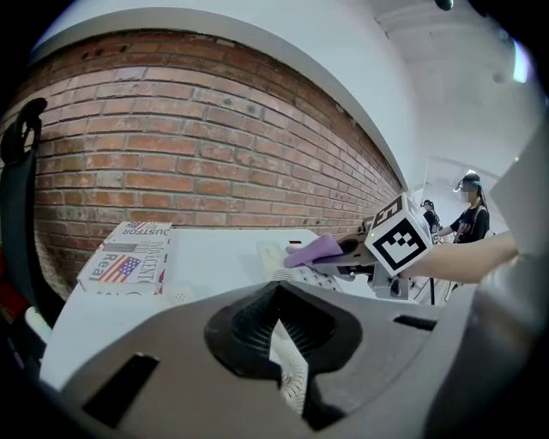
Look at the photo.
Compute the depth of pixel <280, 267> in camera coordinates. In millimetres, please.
Pixel <280, 267> sits about 261 millimetres away.
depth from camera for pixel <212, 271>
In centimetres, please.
27.0 centimetres, roughly.
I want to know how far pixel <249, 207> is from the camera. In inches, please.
Roughly 20.0 inches.
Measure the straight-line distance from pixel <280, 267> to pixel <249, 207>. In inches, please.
That's roughly 12.2 inches.
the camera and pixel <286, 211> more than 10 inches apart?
yep
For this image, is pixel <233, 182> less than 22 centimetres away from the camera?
nope
